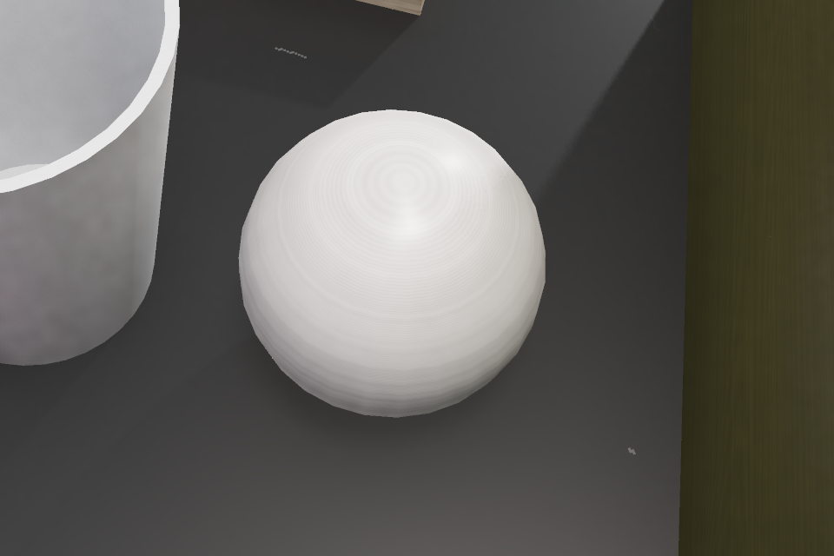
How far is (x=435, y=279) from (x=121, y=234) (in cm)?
7.3

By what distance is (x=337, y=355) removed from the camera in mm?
332

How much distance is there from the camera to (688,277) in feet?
1.325

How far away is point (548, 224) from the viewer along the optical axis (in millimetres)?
413

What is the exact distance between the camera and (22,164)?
404 mm

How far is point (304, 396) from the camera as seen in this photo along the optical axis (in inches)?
15.05

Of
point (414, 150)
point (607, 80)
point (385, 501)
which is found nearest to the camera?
point (414, 150)

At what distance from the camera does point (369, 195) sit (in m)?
0.327

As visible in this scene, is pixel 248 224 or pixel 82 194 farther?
pixel 248 224

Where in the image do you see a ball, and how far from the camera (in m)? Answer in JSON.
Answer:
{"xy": [392, 263], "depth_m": 0.323}

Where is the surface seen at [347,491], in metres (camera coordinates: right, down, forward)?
(-0.017, 0.053, 0.371)

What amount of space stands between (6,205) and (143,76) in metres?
0.069

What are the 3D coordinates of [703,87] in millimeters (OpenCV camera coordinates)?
(81, -54, 420)

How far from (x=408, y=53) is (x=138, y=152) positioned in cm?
14.4

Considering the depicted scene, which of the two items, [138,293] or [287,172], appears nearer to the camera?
[287,172]

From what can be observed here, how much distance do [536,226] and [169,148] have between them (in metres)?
0.120

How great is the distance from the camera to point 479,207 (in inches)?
13.05

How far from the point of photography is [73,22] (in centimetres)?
35.9
